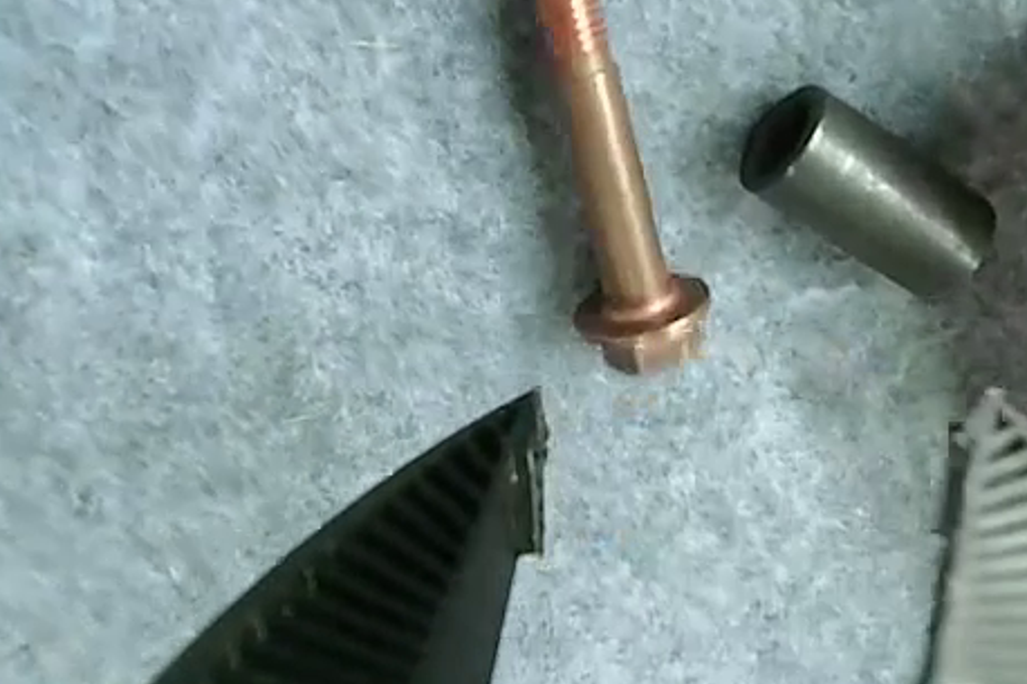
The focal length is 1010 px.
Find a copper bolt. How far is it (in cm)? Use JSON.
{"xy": [606, 169], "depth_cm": 14.3}
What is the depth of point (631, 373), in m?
0.151
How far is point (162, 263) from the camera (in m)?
0.146
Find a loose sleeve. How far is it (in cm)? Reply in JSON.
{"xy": [868, 196], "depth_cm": 14.2}
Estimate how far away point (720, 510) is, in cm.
17.4
